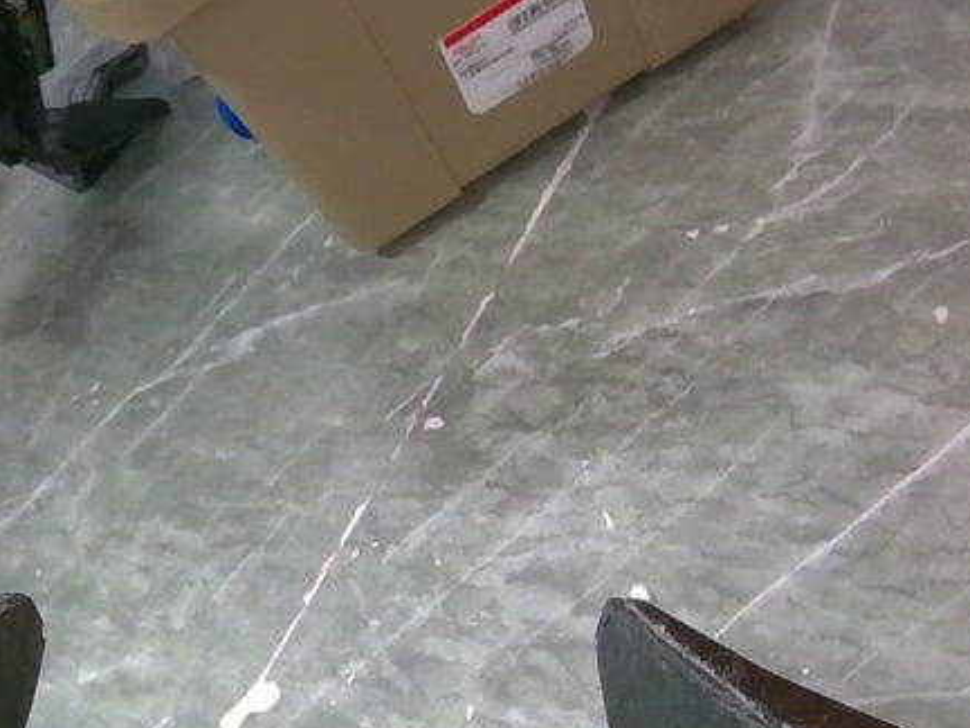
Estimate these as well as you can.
Q1. How far across, left or right, is the tan toolbox seen at (x=396, y=68) from the jaws?
A1. right: 1.9 centimetres

Q2. from the fingertips, is the white sticker seen at (x=526, y=34) under 74 centimetres away
(Y/N)
A2. Y

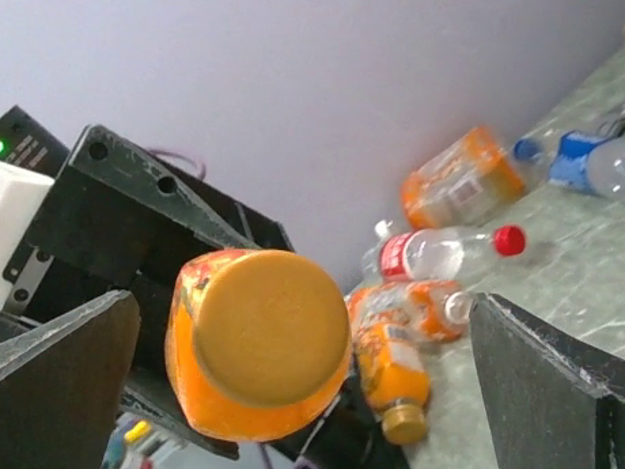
Q3. How far across, left or right, is the orange juice bottle seen at (x=394, y=377) from the jaws?
A3. right: 7.0 centimetres

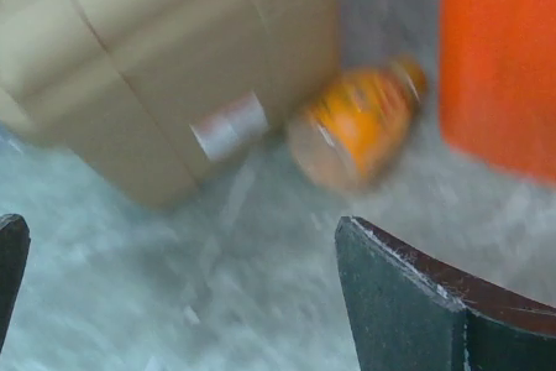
Q4. How far across, left or right, is the orange juice bottle seen at (x=347, y=132) from the jaws?
A4. right: 10.5 centimetres

